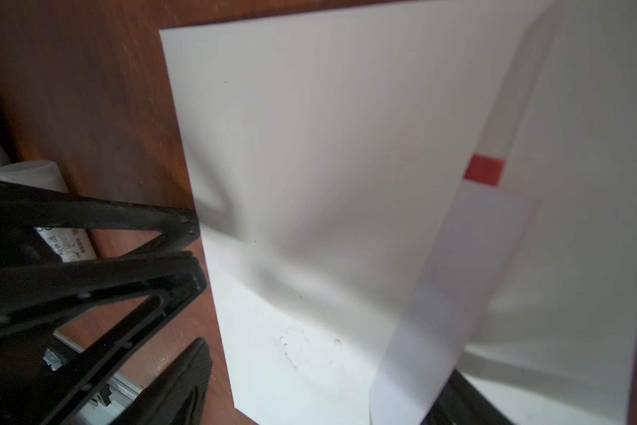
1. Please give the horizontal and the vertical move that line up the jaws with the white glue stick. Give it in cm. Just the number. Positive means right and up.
(-15.2, 4.3)
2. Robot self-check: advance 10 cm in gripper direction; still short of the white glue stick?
No.
